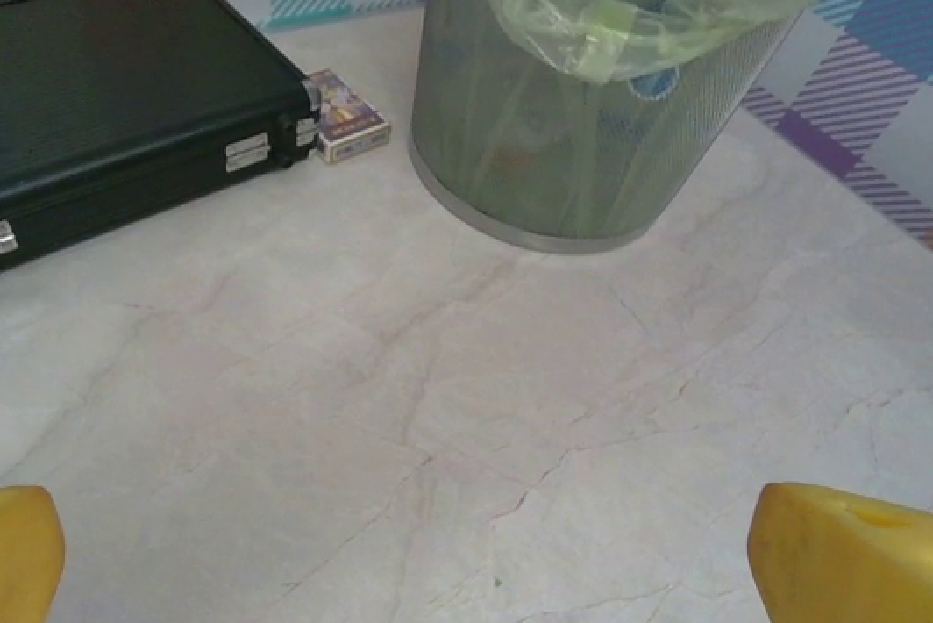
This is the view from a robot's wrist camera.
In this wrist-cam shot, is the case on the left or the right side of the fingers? left
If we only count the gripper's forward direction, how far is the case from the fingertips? 34.0cm
